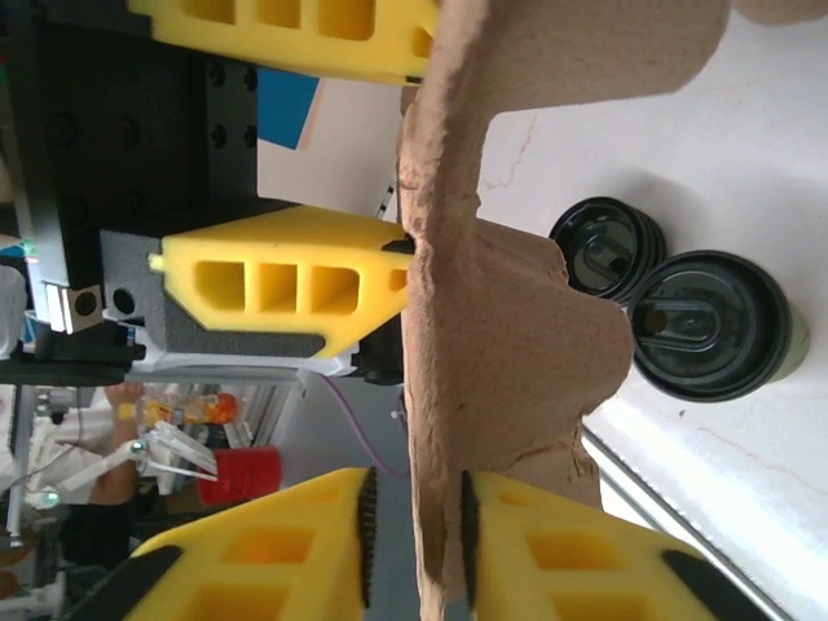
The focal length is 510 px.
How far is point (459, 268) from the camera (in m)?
0.084
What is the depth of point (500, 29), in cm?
6.0
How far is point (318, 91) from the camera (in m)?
0.690
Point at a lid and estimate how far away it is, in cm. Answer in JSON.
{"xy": [708, 313], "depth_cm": 28.1}
